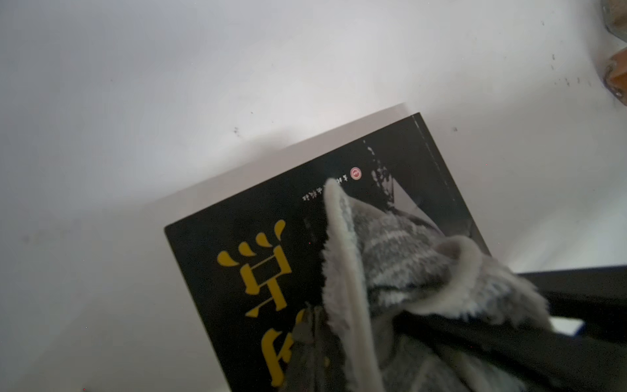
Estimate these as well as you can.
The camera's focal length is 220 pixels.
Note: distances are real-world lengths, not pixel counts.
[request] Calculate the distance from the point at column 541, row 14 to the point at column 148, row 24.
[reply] 32.3 centimeters
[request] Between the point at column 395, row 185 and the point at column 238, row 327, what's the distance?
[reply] 9.9 centimeters
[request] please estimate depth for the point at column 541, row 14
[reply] 20.6 centimeters
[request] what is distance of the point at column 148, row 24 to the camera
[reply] 11.2 centimeters
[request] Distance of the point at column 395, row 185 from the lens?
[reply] 12.2 centimeters
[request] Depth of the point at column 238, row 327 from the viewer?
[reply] 9.1 centimeters
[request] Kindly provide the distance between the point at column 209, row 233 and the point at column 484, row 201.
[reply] 17.1 centimeters
